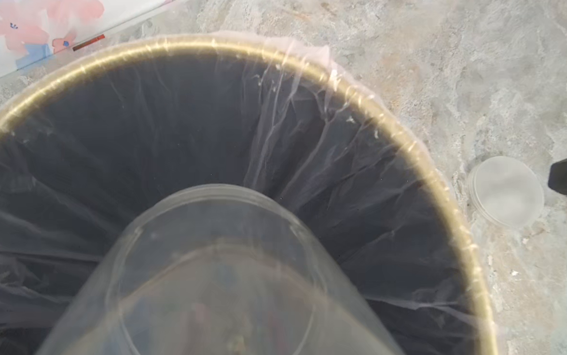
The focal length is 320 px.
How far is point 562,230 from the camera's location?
17.77 inches

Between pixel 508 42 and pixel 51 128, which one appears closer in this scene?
pixel 51 128

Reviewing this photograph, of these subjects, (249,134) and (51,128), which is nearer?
(51,128)

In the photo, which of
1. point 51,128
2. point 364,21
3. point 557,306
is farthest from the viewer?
point 364,21

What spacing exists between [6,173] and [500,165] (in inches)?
20.51

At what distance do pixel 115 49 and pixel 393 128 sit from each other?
0.125m

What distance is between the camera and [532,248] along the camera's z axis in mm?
438

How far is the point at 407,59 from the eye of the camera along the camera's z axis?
0.496 m

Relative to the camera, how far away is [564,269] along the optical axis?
1.431 feet

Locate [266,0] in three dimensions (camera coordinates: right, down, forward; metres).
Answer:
(-0.030, -0.245, 0.490)

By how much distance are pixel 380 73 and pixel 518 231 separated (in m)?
0.251

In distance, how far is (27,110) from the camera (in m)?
0.121

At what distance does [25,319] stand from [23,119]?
9.1 cm

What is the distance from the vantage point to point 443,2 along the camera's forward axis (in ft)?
1.764

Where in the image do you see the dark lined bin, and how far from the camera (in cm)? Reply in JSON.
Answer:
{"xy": [179, 44], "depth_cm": 14.0}

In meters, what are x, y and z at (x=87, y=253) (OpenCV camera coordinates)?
(-0.112, 0.041, 0.168)

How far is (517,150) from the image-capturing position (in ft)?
1.567

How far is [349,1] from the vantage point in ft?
1.682
